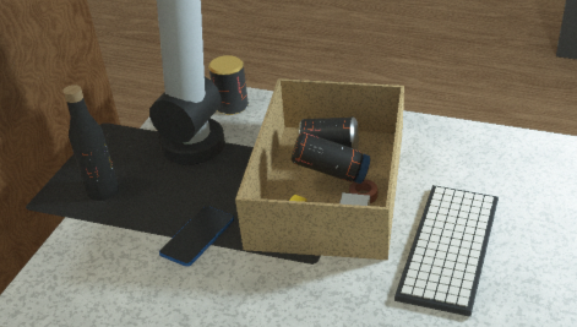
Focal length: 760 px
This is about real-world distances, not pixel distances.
**Question:** Next, the distance between pixel <66, 6> and pixel <466, 199>. Reply in plain English.
**Answer:** The vector from pixel <66, 6> to pixel <466, 199> has a length of 97 centimetres.

**Question:** Next, the distance between the jar located at <330, 158> and pixel <365, 151>. Reply in plain English.
**Answer:** The vector from the jar located at <330, 158> to pixel <365, 151> has a length of 18 centimetres.

**Question:** Next, the distance between the bottle located at <90, 148> and the keyboard located at <448, 251>. Reply in plain English.
**Answer:** The vector from the bottle located at <90, 148> to the keyboard located at <448, 251> has a length of 67 centimetres.

**Question:** Next, the distance between the phone located at <196, 236> and pixel <75, 141>. Reply in plain English.
**Answer:** The vector from the phone located at <196, 236> to pixel <75, 141> has a length of 28 centimetres.

**Question:** Next, the distance between pixel <140, 112> and pixel <208, 113>. Reply in plain English.
**Answer:** The vector from pixel <140, 112> to pixel <208, 113> has a length of 135 centimetres.

